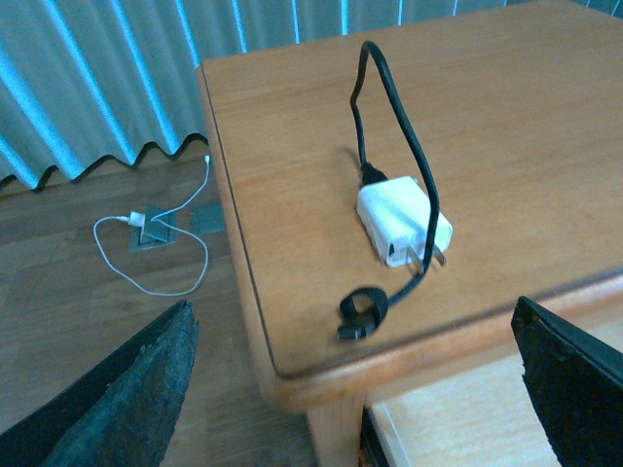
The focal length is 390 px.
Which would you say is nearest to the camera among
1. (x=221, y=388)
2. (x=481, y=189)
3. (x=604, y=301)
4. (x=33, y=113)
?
(x=604, y=301)

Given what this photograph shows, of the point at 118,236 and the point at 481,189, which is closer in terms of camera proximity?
the point at 481,189

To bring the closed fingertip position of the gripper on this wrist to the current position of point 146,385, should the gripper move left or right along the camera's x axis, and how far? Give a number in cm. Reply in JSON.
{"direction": "left", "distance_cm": 4.2}

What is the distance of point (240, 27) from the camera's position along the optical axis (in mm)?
1026

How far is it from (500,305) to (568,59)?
0.344 metres

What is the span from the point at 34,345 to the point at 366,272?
0.881 metres

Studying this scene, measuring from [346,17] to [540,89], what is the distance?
831mm

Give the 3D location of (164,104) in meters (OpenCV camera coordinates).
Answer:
(-0.422, -0.389, 1.118)

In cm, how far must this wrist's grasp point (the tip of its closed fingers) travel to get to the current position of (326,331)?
9.8

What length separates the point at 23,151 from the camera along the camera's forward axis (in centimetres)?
106.7

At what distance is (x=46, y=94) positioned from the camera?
39.54 inches

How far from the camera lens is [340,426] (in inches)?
10.83

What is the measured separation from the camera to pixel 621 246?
0.222 m

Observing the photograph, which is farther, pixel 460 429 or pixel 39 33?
pixel 39 33

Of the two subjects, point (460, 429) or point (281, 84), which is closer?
point (460, 429)

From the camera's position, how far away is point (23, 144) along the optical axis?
3.463 feet

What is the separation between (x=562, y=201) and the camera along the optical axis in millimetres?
250

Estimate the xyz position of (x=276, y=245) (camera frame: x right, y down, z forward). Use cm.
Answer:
(-2.1, 0.4, 24.0)

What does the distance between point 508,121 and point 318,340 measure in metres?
0.255

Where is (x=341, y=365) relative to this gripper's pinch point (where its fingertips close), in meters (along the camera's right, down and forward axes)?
(0.006, 0.039, 0.084)

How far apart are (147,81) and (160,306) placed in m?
0.620

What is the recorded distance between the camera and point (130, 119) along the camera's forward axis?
112.1 cm

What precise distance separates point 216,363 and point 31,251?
63.4 centimetres

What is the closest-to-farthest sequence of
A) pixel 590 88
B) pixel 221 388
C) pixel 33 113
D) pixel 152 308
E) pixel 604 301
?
1. pixel 604 301
2. pixel 590 88
3. pixel 221 388
4. pixel 152 308
5. pixel 33 113

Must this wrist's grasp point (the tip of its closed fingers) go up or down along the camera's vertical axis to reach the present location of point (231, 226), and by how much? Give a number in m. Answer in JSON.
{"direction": "up", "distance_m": 0.030}

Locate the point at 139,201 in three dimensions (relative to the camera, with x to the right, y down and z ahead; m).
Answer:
(-0.494, -0.107, 1.117)

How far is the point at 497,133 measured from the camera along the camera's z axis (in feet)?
1.020
